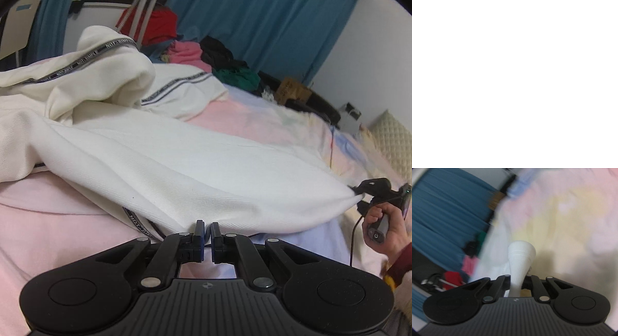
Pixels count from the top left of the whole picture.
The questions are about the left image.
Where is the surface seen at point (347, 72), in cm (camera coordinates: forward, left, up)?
(128.3, -133.9, 102.9)

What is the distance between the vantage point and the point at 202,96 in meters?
0.456

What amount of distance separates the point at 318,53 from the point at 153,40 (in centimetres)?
164.7

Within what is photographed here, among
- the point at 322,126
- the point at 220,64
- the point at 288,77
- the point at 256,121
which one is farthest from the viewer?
the point at 288,77

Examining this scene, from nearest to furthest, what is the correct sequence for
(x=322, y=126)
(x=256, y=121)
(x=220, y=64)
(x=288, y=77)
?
1. (x=256, y=121)
2. (x=322, y=126)
3. (x=220, y=64)
4. (x=288, y=77)

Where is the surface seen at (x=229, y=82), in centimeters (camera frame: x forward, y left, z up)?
(113.5, -14.0, 62.3)

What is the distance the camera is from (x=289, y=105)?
114.9 cm

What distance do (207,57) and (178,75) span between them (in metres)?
0.957

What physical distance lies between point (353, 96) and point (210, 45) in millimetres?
1329

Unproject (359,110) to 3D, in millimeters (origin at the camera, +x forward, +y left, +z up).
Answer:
(1212, -1305, 591)

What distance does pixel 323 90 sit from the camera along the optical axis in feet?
5.146

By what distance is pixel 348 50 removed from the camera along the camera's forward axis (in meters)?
1.220

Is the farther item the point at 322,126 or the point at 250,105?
the point at 322,126

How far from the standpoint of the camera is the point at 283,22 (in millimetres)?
1198

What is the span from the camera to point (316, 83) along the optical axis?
5.431ft

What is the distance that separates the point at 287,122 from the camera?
62.4cm

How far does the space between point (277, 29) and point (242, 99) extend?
1381mm

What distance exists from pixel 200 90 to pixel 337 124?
5.002 ft

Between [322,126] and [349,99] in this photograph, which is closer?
[322,126]

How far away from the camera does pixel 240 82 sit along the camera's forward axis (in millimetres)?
1129

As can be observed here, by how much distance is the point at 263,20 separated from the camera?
3.963 feet

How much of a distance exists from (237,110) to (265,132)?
96 mm

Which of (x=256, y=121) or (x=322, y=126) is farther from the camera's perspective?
(x=322, y=126)
